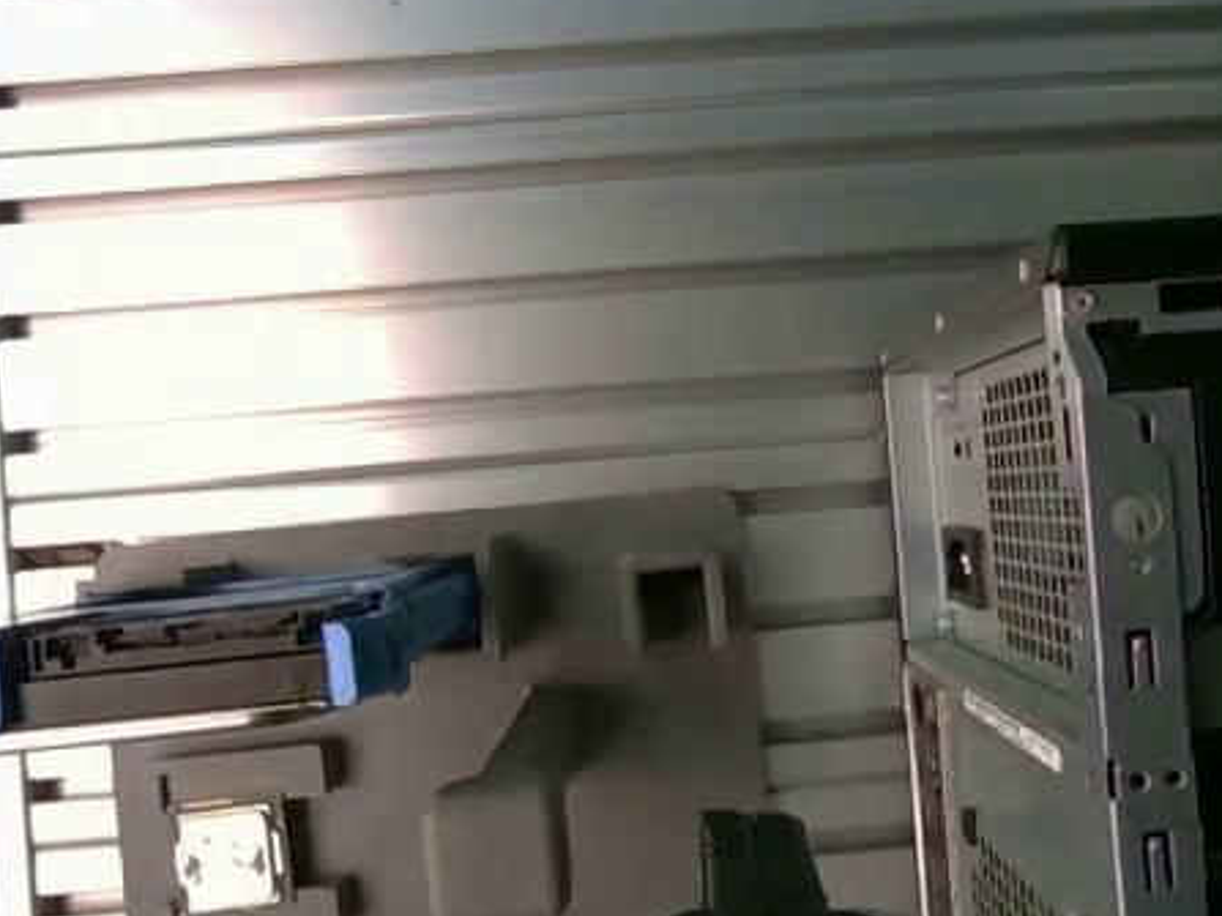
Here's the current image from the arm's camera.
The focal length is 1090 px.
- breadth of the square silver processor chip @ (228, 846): 34 millimeters
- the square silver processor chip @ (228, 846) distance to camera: 349 millimeters
